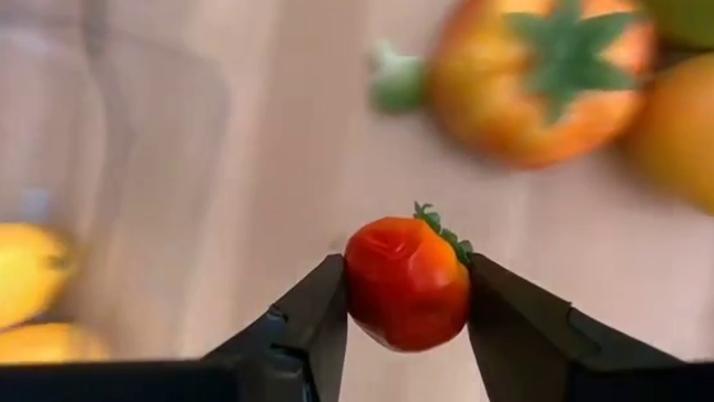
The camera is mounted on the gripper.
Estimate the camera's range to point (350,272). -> 0.099 meters
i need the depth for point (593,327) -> 0.065 meters
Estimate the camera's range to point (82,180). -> 0.233 meters
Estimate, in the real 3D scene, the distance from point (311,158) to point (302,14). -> 0.074 meters
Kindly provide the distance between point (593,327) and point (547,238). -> 0.148 meters
